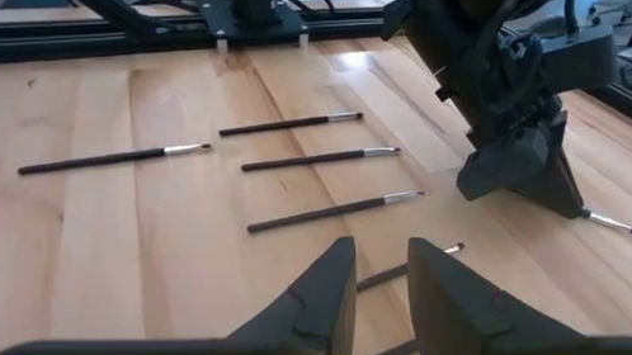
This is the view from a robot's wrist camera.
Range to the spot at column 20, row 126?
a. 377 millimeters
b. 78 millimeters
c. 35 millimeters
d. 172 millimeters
a
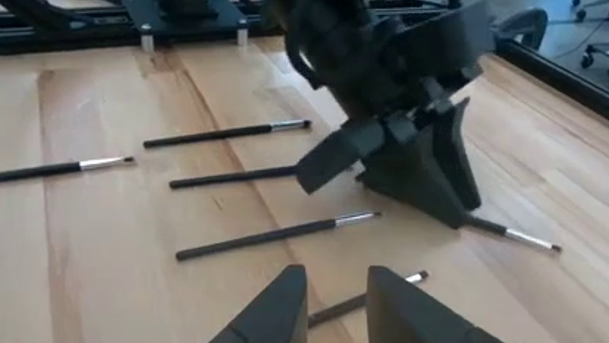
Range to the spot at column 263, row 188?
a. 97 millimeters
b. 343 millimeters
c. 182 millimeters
b
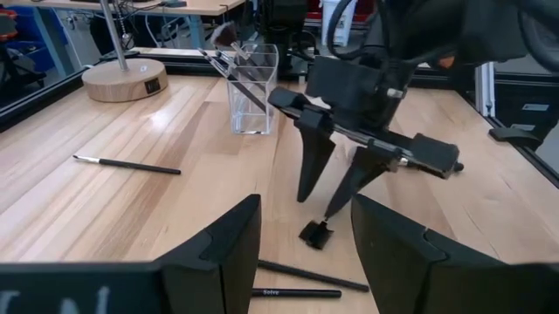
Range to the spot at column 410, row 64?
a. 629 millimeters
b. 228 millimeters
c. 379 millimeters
b
